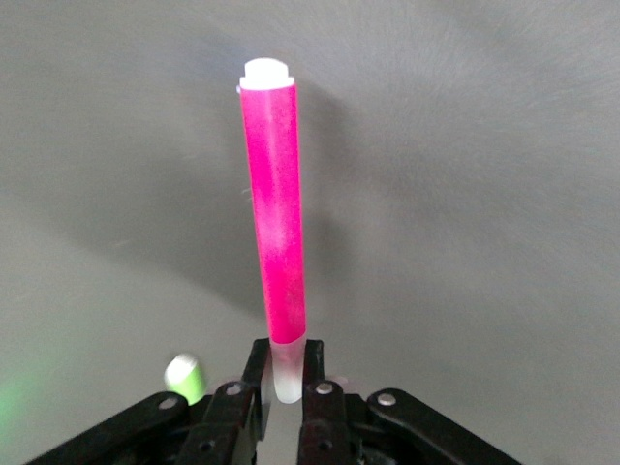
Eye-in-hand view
(1) What distance separates the spot at pixel [512, 144] from the camera? No need to be exact.
Solution: 129 millimeters.
(2) What is the depth value of the spot at pixel [531, 311]? No need to be exact.
Solution: 163 millimeters.
(3) How long would a straight line from the spot at pixel [9, 304] to the spot at pixel [57, 148] be? No need to be exact.
Solution: 131 millimeters.
(4) Depth estimate for the spot at pixel [448, 202], please. No need to be exact.
Solution: 145 millimeters.
(5) Please verify whether the lens is less than 100 millimeters from the spot at pixel [57, 148].
Solution: Nope.
